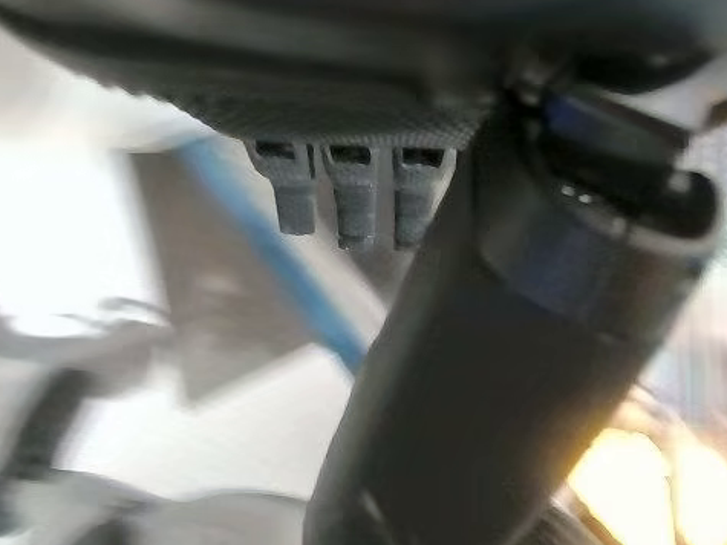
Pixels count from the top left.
From the lens, pixel column 599, row 34 is about five centimetres away.
Relative to the camera, pixel column 556, row 118 sits at a depth of five centimetres.
By my estimate, pixel column 524, row 80 is six centimetres from the camera.
Looking at pixel column 631, row 75 and pixel column 155, row 530, the one further back is pixel column 155, row 530.
By my estimate, pixel column 185, row 86 is seven centimetres from the camera.
Relative to the camera, pixel column 612, row 210 sits at a depth of five centimetres.
